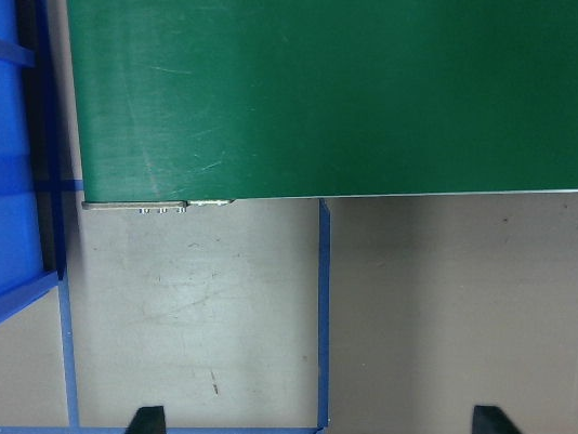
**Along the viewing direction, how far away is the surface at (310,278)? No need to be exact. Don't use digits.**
forty-five centimetres

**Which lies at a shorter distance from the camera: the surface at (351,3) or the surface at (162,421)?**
the surface at (162,421)

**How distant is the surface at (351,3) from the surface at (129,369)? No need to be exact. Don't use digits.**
thirty-seven centimetres

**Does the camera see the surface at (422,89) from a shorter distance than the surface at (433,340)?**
yes

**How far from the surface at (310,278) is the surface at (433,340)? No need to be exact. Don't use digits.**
thirteen centimetres

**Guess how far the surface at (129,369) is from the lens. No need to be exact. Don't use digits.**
forty-seven centimetres

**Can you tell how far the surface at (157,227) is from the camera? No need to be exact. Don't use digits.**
forty-five centimetres

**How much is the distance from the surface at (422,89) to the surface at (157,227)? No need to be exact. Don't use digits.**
twenty-five centimetres

